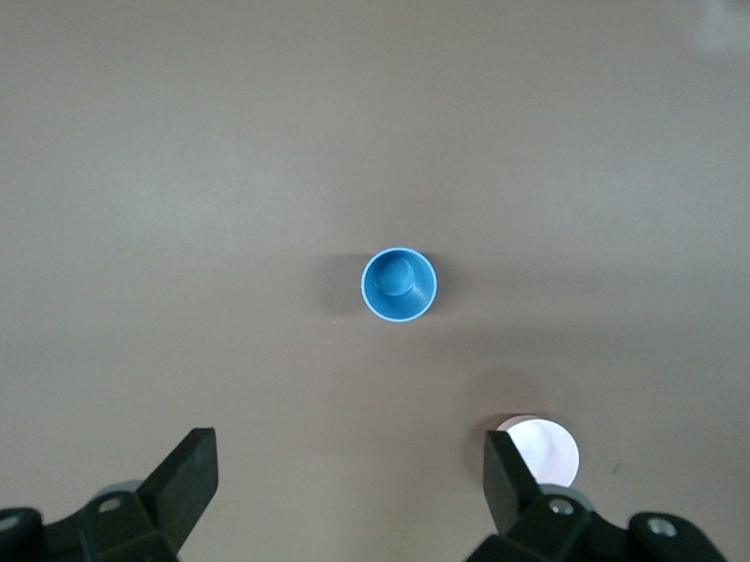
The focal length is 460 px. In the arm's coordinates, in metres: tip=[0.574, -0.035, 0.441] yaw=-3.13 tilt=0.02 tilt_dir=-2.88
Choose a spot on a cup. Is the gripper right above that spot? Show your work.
Cup: at (400, 280)
Going straight down, the gripper lands at: (364, 305)
Offset right in the picture: about 0.047 m
Offset up in the picture: about 0.032 m
Picture right, in the arm's axes = (cos(yaw), sin(yaw)) = (cos(-3.13), sin(-3.13)) = (-1.000, -0.012)
Picture up, in the arm's axes = (-sin(yaw), cos(yaw)) = (0.012, -1.000)
Move = offset right * picture right + offset up * picture up = 0.047 * (-1.000, -0.012) + 0.032 * (0.012, -1.000) = (-0.047, -0.033) m
Goal = tip + move = (0.574, -0.035) + (-0.047, -0.033) = (0.527, -0.068) m
Distance to move = sqrt((-0.047)^2 + (-0.033)^2) = 0.057 m
Lined up (within 0.02 m)? 0.057 >= 0.02, so no
